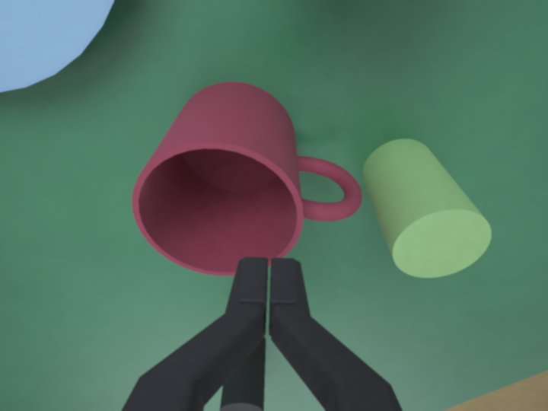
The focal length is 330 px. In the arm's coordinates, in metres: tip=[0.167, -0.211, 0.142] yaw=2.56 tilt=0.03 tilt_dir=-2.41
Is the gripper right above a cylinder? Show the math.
Cylinder: pixel (423, 211)
Where the gripper would land: (272, 127)
Gap right in the picture ≈ 0.076 m
Gap up in the picture ≈ -0.011 m
Picture right, in the arm's axes = (cos(yaw), sin(yaw)) = (cos(2.56), sin(2.56)) = (-0.836, 0.549)
Picture up, in the arm's axes = (-sin(yaw), cos(yaw)) = (-0.549, -0.836)
Move = gap right × picture right + gap up × picture up = 0.076 × (-0.836, 0.549) + (-0.011) × (-0.549, -0.836) = (-0.057, 0.051) m
New position = tip + move = (0.167, -0.211) + (-0.057, 0.051) = (0.110, -0.160) m
Length of the move = √((-0.057)² + 0.051²) = 0.076 m
Lined up (within 0.02 m)? 0.076 ≥ 0.02, so no
